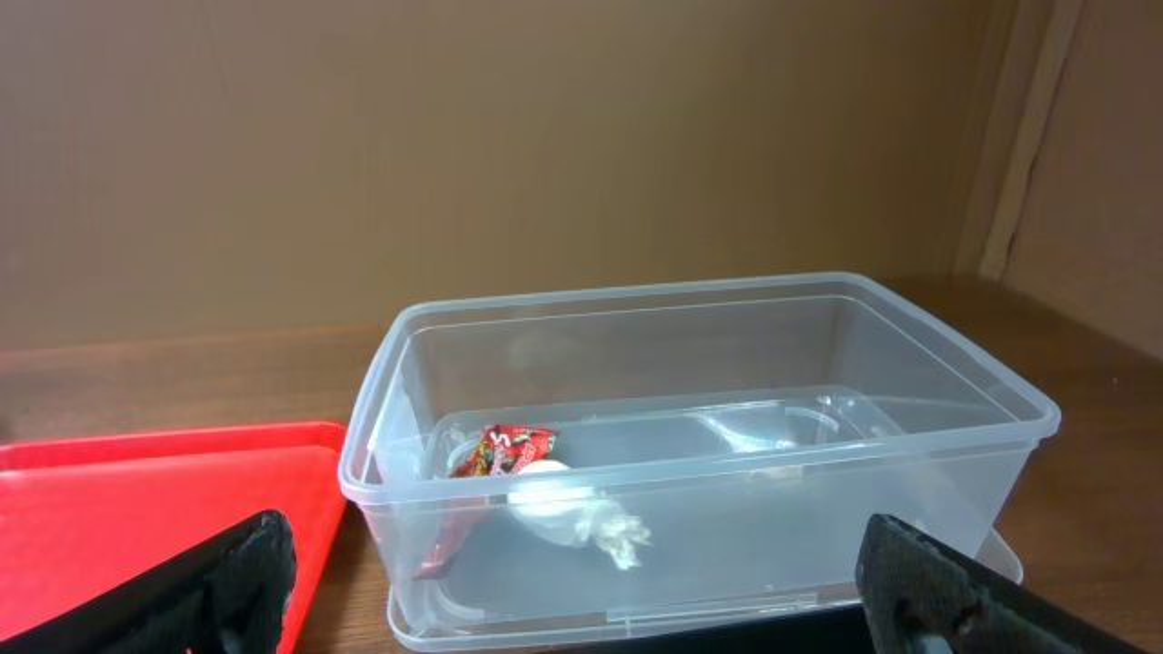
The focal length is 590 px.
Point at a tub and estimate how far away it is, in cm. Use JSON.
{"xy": [725, 311], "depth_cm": 39.8}
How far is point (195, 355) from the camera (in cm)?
56.0
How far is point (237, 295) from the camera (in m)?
0.585
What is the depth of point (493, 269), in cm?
60.4
